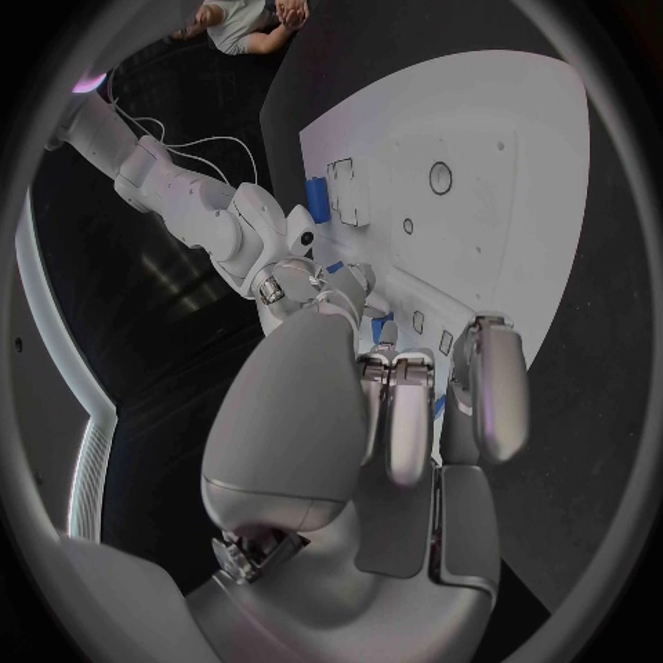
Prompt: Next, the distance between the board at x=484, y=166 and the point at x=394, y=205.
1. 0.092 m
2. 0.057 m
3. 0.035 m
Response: 1

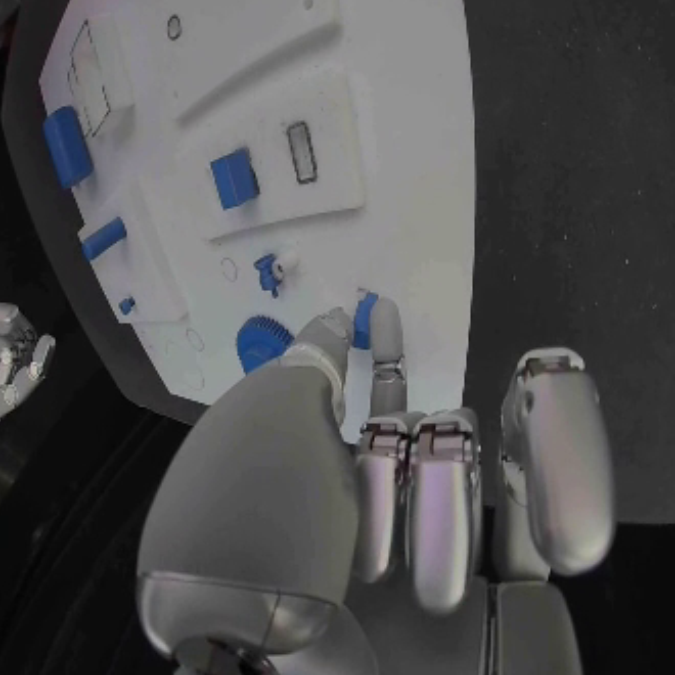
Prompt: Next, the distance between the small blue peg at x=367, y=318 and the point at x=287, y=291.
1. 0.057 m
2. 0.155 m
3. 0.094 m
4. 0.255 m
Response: 1

